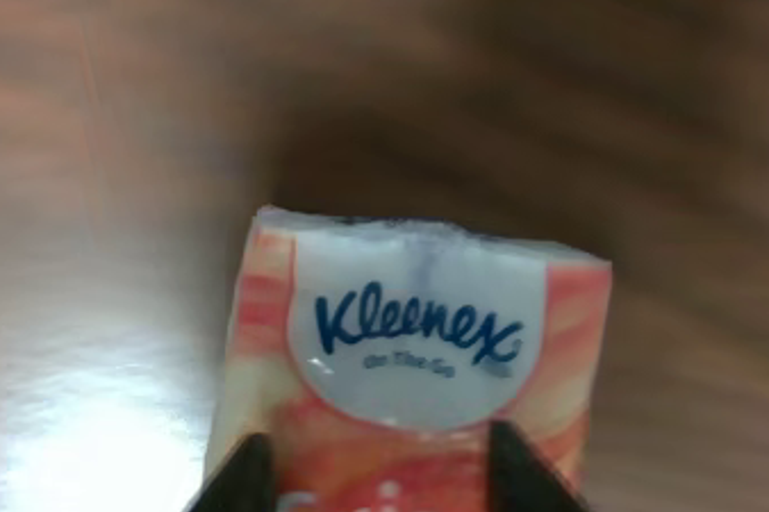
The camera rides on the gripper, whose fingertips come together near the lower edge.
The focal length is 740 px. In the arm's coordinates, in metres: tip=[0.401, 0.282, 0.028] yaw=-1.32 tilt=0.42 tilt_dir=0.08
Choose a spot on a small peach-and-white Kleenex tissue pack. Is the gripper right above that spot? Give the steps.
Small peach-and-white Kleenex tissue pack: at (417, 328)
Going straight down, the gripper lands at: (362, 492)
Offset right in the picture ≈ 0.005 m
Offset up in the picture ≈ 0.023 m
Picture right, in the arm's axes = (cos(yaw), sin(yaw)) = (cos(-1.32), sin(-1.32)) = (0.248, -0.969)
Picture up, in the arm's axes = (-sin(yaw), cos(yaw)) = (0.969, 0.248)
Move = offset right * picture right + offset up * picture up = 0.005 * (0.248, -0.969) + 0.023 * (0.969, 0.248) = (0.024, 0.001) m
Target = tip + move = (0.401, 0.282) + (0.024, 0.001) = (0.425, 0.283) m
Distance to move = sqrt(0.024^2 + 0.001^2) = 0.024 m
Lined up (within 0.02 m)? 0.024 >= 0.02, so no
